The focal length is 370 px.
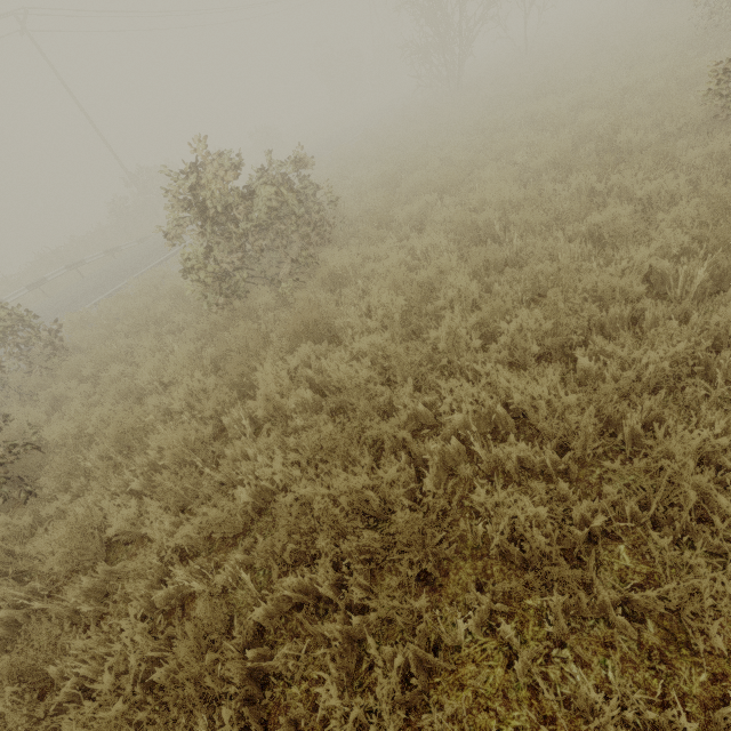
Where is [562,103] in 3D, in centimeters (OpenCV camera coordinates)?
(573, -762, 1062)

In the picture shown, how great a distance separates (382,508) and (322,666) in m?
1.11

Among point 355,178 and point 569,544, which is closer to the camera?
point 569,544

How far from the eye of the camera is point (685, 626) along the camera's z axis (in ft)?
6.55

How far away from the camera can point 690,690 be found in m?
1.87

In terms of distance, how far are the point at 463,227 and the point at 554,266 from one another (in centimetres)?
229

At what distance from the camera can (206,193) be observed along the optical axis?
633cm

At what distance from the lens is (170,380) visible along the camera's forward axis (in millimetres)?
6418

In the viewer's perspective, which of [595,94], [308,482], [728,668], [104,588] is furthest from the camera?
[595,94]

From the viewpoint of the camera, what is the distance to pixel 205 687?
228 cm

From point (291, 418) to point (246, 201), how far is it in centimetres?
468

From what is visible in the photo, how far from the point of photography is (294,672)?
2453mm

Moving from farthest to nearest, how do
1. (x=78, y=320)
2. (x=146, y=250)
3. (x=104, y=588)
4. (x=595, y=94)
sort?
(x=146, y=250) > (x=78, y=320) > (x=595, y=94) > (x=104, y=588)

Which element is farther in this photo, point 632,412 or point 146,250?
point 146,250

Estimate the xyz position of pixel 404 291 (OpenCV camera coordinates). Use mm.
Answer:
(575, -1076, 5336)

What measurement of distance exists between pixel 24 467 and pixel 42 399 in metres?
2.98

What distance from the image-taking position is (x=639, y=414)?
9.20 feet

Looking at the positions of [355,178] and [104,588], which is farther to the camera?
[355,178]

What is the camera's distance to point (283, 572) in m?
3.13

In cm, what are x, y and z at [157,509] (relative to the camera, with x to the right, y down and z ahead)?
(-228, 158, 399)

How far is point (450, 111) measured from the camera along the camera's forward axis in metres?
15.8

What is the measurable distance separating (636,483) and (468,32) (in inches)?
897

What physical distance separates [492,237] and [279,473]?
522 centimetres
